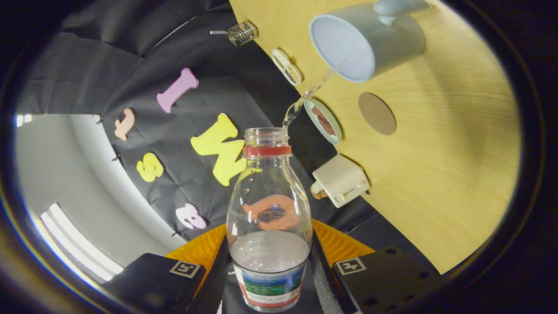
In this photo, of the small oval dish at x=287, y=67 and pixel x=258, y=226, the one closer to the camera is pixel x=258, y=226.
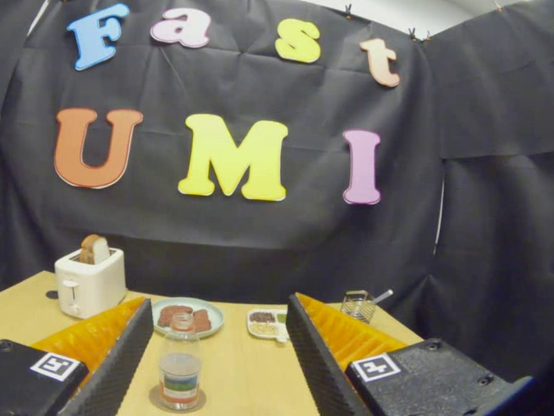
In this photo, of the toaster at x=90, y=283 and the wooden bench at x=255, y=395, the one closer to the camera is the wooden bench.
